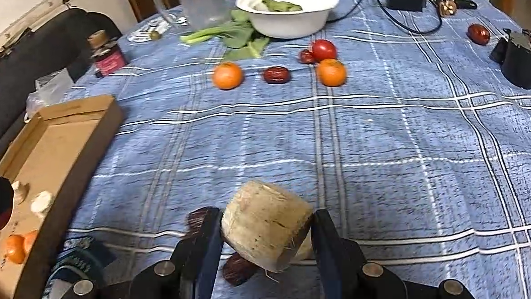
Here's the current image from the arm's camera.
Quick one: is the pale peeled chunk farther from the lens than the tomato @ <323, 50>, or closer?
closer
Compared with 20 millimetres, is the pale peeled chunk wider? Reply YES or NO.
YES
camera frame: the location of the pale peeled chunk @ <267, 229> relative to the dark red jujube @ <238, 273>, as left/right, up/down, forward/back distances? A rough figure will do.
18 millimetres right, 53 millimetres up, 68 millimetres back
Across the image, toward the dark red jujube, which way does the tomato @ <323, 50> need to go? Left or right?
left
